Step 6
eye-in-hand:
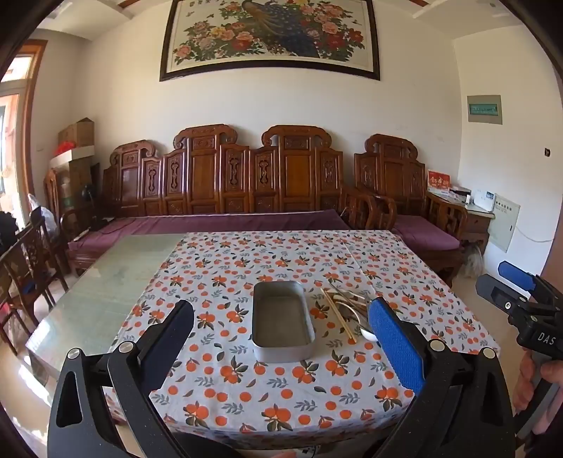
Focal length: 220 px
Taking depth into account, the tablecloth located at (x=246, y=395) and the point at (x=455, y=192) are 220 cm apart.
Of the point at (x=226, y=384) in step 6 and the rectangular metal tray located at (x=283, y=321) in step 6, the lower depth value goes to the point at (x=226, y=384) in step 6.
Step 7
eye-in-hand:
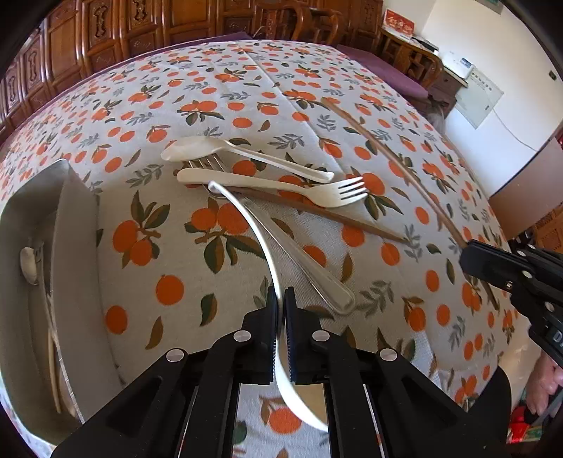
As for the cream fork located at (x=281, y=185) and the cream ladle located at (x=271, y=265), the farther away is the cream fork.
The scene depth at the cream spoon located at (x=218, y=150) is 16 cm.
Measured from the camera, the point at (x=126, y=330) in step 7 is 11 cm away.
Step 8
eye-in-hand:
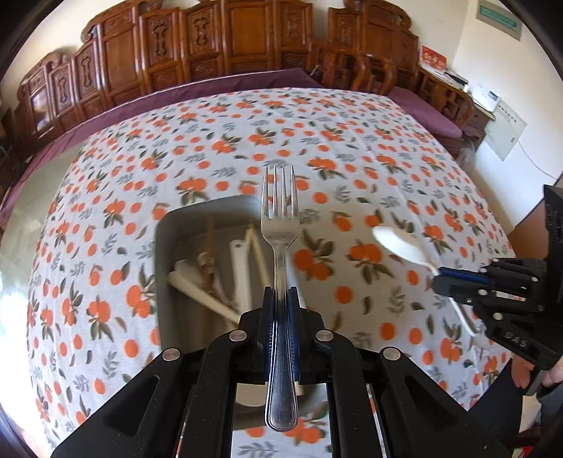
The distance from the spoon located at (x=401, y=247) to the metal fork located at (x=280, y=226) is 10 cm.
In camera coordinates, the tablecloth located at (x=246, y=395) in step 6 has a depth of 31 cm.
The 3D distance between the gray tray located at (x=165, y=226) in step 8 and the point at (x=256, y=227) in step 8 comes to 11 cm.
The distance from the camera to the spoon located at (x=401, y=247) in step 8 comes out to 16 cm.
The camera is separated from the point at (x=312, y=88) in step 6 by 136 cm.
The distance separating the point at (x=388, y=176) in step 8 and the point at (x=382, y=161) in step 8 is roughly 4 cm.
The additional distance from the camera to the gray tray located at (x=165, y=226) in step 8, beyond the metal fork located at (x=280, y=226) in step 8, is 6 cm.
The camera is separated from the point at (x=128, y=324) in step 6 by 43 cm.
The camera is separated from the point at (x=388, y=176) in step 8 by 33 cm.
